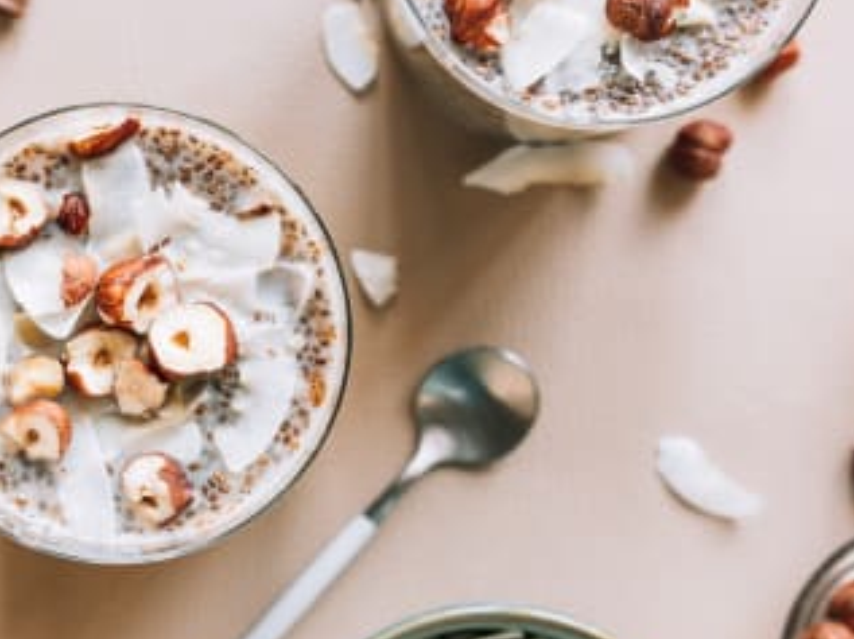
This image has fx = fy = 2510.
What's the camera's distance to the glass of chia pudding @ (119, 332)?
around 45.3 cm
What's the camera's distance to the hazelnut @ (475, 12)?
around 45.3 cm
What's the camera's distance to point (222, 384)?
around 45.8 cm
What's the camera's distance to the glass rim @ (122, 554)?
around 46.0 cm
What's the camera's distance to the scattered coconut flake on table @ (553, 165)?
around 50.4 cm
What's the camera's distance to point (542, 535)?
around 50.3 cm
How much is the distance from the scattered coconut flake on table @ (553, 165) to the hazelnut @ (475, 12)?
around 6.0 cm
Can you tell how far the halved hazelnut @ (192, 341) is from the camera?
around 45.0 cm
